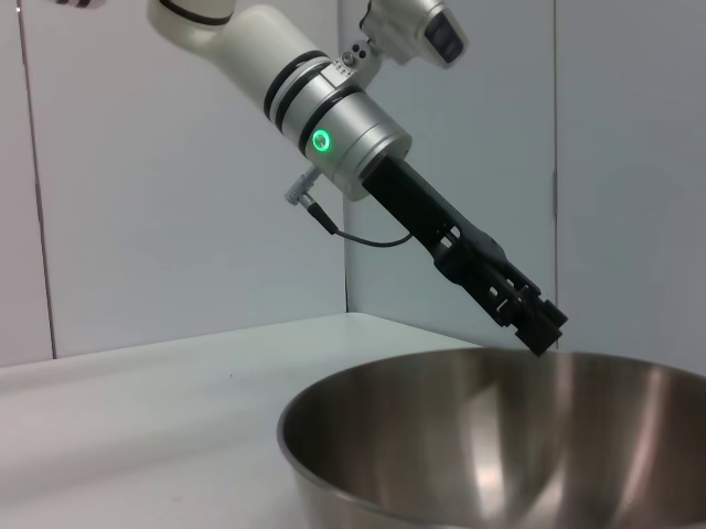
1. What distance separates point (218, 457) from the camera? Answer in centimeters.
48 centimeters.
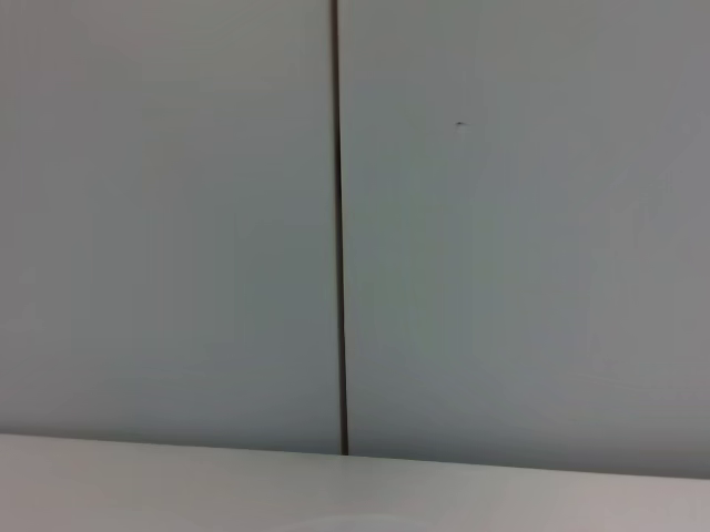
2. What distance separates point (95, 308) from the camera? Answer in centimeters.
47 centimeters.
